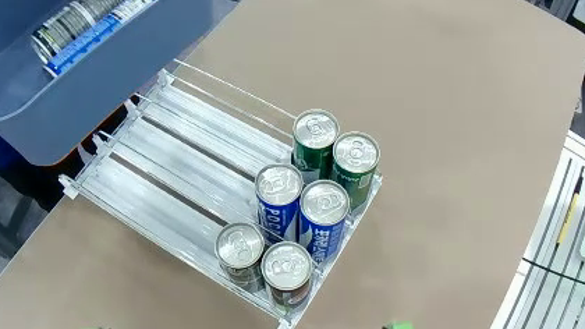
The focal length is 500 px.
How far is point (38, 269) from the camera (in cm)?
65.6
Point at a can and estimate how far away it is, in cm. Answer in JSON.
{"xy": [323, 200], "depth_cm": 51.5}
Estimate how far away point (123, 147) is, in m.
0.726
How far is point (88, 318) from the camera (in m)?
0.620
